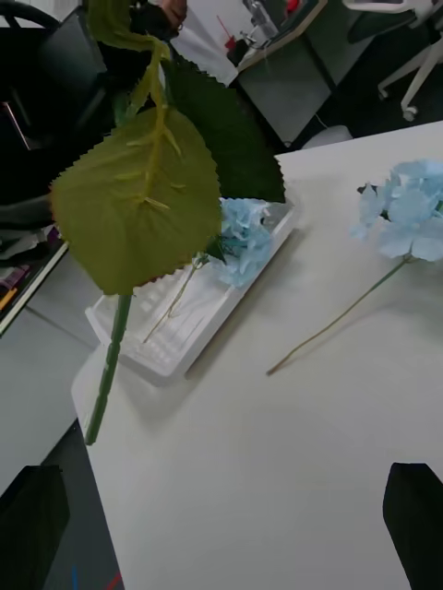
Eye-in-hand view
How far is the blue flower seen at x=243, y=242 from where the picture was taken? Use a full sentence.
The blue flower seen at x=243, y=242 has a depth from the camera of 0.51 metres.
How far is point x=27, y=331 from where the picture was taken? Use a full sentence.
Point x=27, y=331 has a depth from the camera of 2.00 metres.
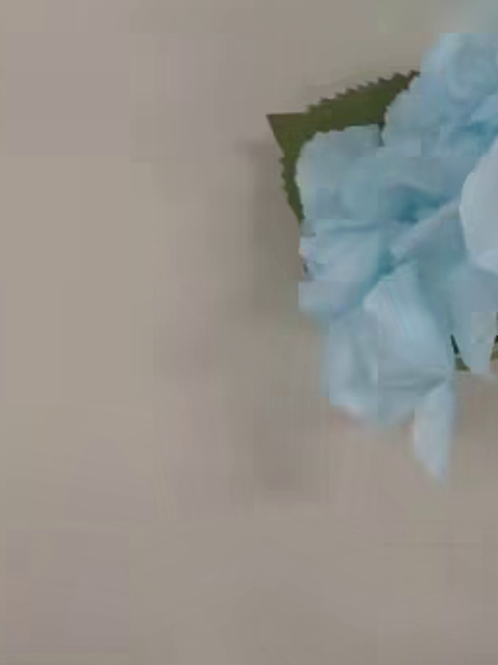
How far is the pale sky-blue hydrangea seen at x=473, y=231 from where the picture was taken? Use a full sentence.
The pale sky-blue hydrangea seen at x=473, y=231 has a depth from the camera of 0.18 metres.
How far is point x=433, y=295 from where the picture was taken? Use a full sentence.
Point x=433, y=295 has a depth from the camera of 0.19 metres.
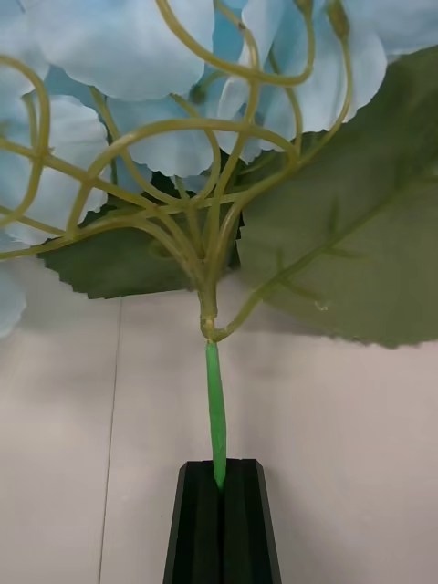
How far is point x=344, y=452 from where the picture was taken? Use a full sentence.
Point x=344, y=452 has a depth from the camera of 0.10 metres.
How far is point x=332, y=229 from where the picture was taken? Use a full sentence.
Point x=332, y=229 has a depth from the camera of 0.11 metres.
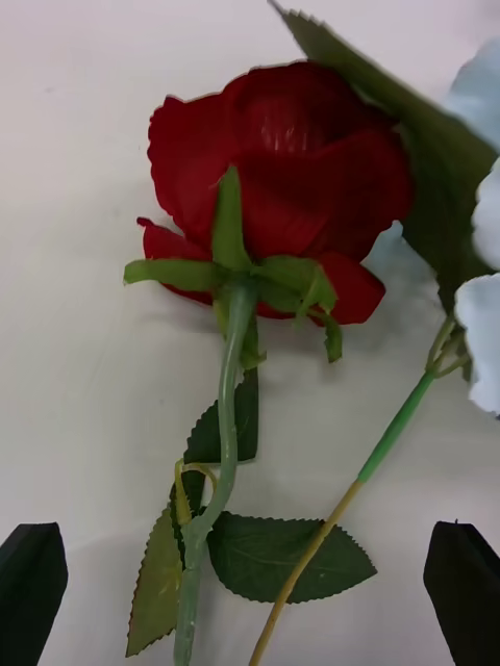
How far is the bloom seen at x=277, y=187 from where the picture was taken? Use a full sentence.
The bloom seen at x=277, y=187 has a depth from the camera of 0.11 metres.
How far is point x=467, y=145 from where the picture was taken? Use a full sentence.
Point x=467, y=145 has a depth from the camera of 0.10 metres.
